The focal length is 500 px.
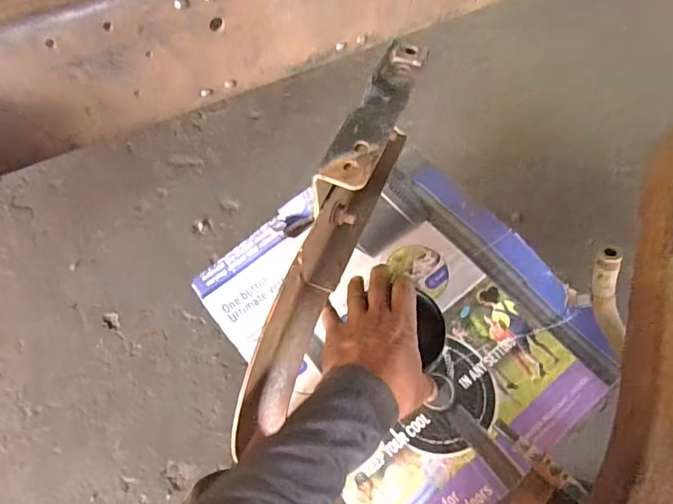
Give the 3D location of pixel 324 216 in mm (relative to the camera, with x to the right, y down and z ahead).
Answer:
(-10, -29, 402)

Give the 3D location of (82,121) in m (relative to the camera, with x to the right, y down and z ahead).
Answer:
(-0.373, -0.191, 0.717)

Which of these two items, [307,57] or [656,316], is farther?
[307,57]

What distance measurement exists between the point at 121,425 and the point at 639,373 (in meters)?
0.722

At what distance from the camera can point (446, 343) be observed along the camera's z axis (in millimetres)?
529

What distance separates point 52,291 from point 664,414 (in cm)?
92.5

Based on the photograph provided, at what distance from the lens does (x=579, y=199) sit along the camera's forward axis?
0.927m

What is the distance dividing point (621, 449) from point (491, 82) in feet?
3.407

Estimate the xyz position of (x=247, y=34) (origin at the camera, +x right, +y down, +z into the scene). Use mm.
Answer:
(-132, -325, 736)

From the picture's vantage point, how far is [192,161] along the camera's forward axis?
1.034 m

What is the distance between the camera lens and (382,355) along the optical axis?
423 mm

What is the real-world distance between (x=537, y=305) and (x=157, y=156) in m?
0.816

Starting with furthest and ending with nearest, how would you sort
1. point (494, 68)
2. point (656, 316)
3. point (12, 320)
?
point (494, 68), point (12, 320), point (656, 316)

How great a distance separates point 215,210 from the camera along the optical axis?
95.9cm

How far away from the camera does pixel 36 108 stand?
0.678 meters

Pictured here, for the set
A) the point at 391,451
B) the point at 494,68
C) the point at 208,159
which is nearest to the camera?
the point at 391,451

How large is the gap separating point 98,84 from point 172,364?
1.449 feet

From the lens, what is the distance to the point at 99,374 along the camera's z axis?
806 millimetres

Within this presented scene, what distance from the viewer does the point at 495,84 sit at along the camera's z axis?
45.88 inches

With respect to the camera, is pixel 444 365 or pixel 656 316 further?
pixel 444 365

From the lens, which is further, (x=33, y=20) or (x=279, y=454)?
(x=33, y=20)

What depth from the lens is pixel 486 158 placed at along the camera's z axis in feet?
3.374

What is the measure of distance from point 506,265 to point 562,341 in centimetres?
10.1
